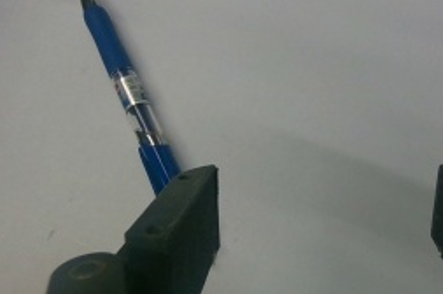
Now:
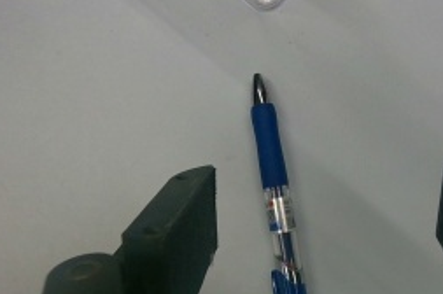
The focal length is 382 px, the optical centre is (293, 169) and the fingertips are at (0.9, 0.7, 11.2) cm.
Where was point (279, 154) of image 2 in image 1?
[116, 46]
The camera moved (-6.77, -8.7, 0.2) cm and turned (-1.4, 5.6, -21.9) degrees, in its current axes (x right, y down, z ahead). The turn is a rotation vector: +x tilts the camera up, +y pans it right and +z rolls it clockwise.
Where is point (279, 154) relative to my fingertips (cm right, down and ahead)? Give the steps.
Match in image 1: (116, 46)
Lens distortion: small
Without the rotation = (116, 46) rotated by (1.4, -5.6, 21.9) degrees = (132, -38)
Shift in y = -38 − 154 = -192 px
Pixels from centre = -38 − 169 = -207 px
Depth = (focal length × move down − pixels from centre × move ahead) ÷ shift = (382 × (-8.7) − (-207) × 0.2) ÷ (-192) = (-3323.4 − (-41.4)) ÷ (-192) = -3282 ÷ (-192) = 17.1 cm
Right of the camera = (x − centre x) × depth ÷ focal length = (279 − 293) × 17.1 ÷ 382 = -0.6 cm
Down from the camera = (y − centre y) × depth ÷ focal length = (154 − 169) × 17.1 ÷ 382 = -0.7 cm
Offset = (right, down, depth) − fingertips = (-0.6, -0.7, 17.1) − (0.9, 0.7, 11.2) = (-1.5, -1.4, 5.9) cm
Between the fingers? no
